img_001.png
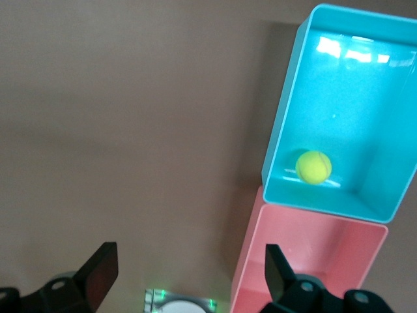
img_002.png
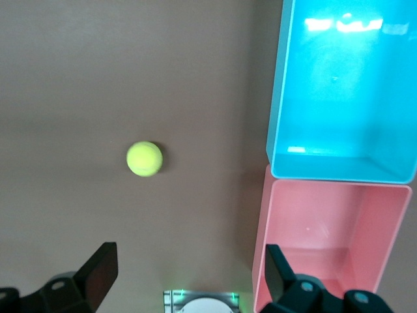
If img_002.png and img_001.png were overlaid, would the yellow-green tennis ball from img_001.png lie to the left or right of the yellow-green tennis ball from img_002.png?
Right.
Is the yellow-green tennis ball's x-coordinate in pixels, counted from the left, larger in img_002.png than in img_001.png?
No.
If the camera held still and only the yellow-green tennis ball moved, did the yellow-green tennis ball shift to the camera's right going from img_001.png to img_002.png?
No.
